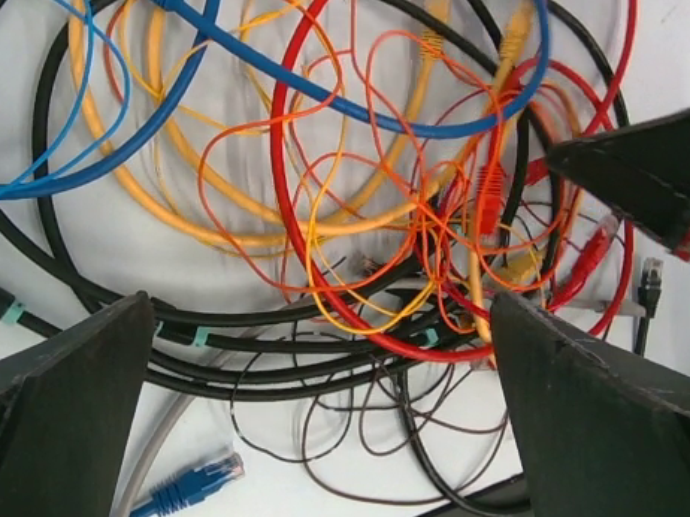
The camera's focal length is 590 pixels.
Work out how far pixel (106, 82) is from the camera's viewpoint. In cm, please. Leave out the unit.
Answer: 24.8
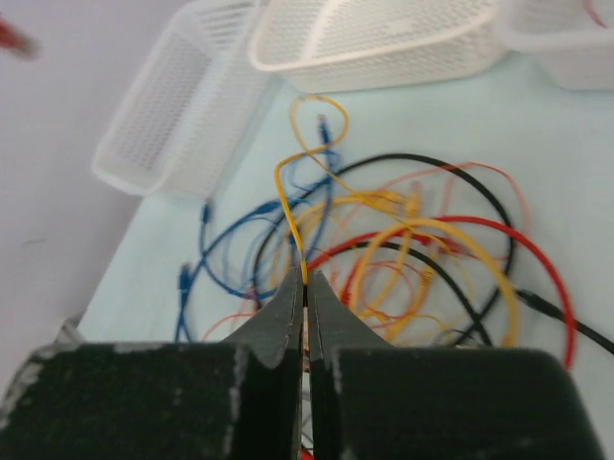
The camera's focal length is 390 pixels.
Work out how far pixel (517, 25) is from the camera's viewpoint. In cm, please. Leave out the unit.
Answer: 29.7
